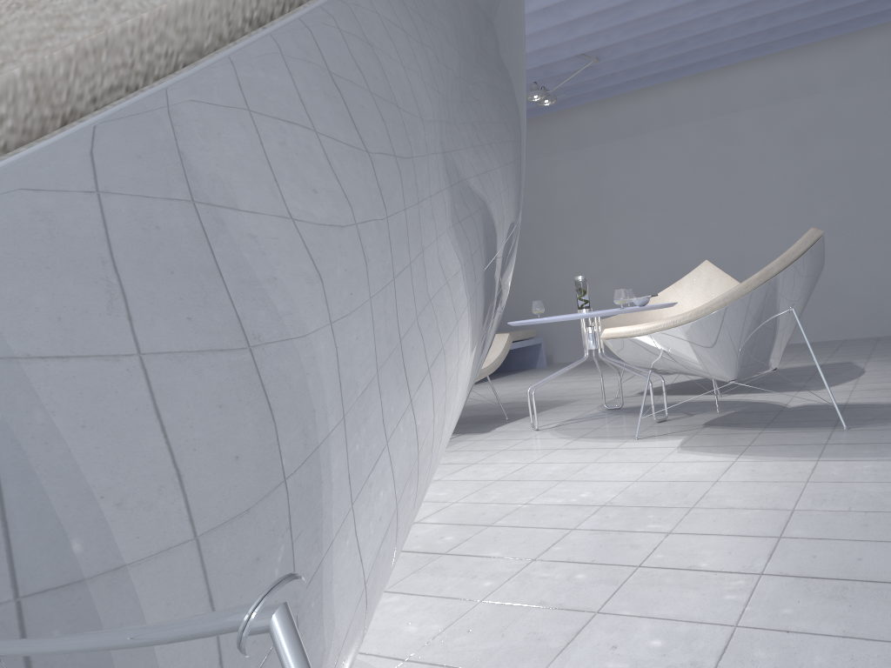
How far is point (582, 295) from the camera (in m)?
3.80
